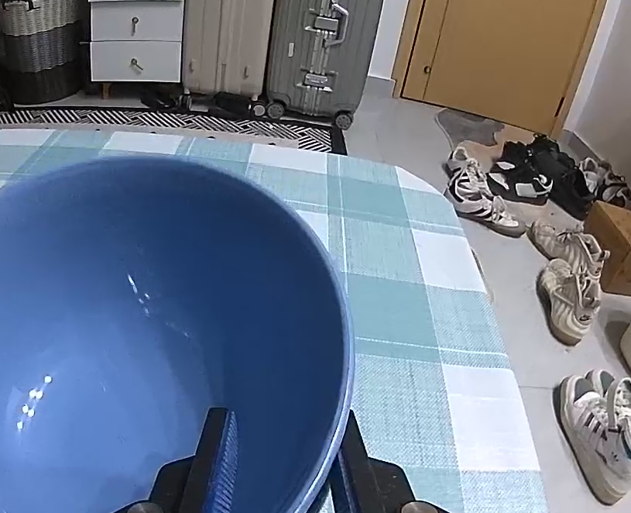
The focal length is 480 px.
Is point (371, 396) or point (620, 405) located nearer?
point (371, 396)

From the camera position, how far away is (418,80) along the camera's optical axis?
2745 mm

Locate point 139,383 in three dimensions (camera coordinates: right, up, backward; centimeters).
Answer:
(-6.3, -4.5, -15.8)

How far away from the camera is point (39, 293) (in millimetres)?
150

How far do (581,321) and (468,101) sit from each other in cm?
205.6

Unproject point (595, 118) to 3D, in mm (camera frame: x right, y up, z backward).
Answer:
(1844, 942, -2636)

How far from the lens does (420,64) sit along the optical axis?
2690 mm

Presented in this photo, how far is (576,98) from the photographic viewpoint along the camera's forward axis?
2779 mm

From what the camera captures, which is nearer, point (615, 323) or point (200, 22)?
point (615, 323)

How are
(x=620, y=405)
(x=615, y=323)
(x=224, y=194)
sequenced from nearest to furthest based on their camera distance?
1. (x=224, y=194)
2. (x=620, y=405)
3. (x=615, y=323)

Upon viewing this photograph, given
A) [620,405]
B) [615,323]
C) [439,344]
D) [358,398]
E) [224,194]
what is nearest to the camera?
[224,194]

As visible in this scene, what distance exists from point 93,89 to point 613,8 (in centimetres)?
316.8

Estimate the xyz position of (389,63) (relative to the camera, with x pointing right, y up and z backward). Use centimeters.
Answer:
(45.1, 116.6, -266.7)

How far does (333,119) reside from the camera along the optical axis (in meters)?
2.12

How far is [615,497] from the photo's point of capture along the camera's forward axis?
2.699 feet

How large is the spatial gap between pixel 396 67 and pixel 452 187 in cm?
134.9

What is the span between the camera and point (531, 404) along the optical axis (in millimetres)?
1055

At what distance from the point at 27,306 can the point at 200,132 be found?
182.5 centimetres

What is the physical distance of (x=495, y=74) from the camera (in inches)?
108.52

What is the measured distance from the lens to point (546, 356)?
1.20 m

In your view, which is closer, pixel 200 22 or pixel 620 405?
pixel 620 405

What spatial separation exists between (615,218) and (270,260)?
5.967 feet

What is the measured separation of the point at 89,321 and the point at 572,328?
53.32 inches
